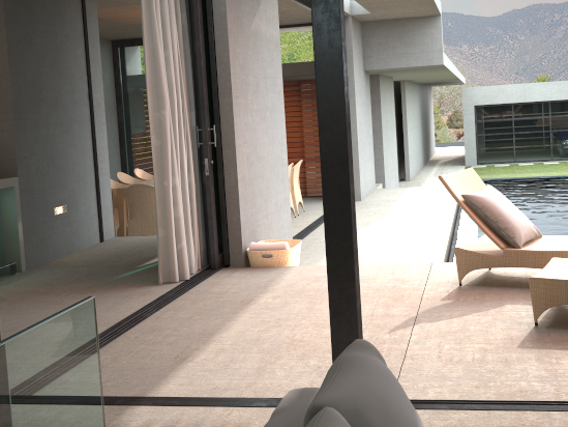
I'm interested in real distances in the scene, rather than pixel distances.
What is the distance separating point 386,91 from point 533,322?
53.3 feet

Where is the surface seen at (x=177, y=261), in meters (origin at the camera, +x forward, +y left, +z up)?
(7.65, 0.89, -0.40)

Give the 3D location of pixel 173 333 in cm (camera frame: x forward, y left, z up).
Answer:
(592, 72, -77)

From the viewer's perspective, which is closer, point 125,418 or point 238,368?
point 125,418

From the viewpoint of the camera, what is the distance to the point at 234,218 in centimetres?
822

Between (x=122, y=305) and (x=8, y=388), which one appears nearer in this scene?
(x=8, y=388)

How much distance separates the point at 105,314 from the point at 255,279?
5.05 feet

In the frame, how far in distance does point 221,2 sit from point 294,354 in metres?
3.90

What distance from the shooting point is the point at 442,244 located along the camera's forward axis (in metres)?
10.9

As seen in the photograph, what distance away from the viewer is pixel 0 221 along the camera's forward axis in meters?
8.61

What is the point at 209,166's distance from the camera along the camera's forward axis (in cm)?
803

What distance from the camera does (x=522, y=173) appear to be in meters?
27.7

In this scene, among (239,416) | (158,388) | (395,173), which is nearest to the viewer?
(239,416)

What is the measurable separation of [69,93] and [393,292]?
186 inches

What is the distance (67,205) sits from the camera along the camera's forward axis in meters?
9.64

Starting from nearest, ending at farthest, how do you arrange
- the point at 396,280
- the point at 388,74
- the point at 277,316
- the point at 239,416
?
the point at 239,416
the point at 277,316
the point at 396,280
the point at 388,74

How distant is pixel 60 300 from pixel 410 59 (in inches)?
451

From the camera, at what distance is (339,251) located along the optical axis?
3956 mm

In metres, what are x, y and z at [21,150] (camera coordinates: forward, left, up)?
(8.69, 2.52, 0.60)

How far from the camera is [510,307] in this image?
6.08 m

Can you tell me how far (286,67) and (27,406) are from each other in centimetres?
1633

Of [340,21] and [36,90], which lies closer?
[340,21]

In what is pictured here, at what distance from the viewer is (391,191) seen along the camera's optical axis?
1778 centimetres
